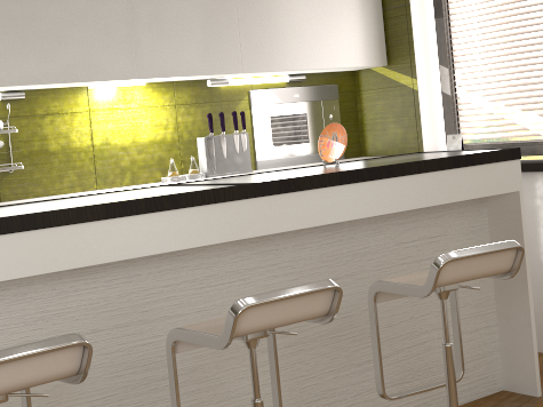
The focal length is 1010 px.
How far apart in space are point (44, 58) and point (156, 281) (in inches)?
62.9

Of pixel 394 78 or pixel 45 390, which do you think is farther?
pixel 394 78

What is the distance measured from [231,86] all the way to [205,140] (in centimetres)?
45

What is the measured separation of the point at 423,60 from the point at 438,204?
1.90m

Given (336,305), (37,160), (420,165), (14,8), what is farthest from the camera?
(37,160)

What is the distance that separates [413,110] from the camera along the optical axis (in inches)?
235

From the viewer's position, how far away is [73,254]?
3.30 metres

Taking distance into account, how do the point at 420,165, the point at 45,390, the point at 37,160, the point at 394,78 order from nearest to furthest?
the point at 45,390, the point at 420,165, the point at 37,160, the point at 394,78

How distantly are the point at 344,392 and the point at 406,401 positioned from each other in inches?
13.9

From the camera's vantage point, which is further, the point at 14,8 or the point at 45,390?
the point at 14,8

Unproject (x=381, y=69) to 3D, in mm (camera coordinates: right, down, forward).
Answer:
(670, -820, 6139)

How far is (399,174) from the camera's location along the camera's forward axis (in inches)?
162

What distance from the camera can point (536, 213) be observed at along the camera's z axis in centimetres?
532

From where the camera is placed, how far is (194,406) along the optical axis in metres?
3.81

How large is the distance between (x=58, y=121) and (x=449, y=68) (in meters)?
2.28

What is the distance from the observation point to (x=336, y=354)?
4.20 meters

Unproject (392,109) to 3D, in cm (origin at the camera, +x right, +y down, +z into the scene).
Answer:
(73, -57, 610)

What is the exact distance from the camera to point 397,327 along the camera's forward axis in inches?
173

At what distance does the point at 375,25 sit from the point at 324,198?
2.39 metres

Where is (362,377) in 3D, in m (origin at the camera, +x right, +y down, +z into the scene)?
(0.38, 0.73, 4.28)

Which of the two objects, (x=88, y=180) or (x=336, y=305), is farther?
(x=88, y=180)

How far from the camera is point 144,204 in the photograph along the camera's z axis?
3.44m

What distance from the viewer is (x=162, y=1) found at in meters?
5.16
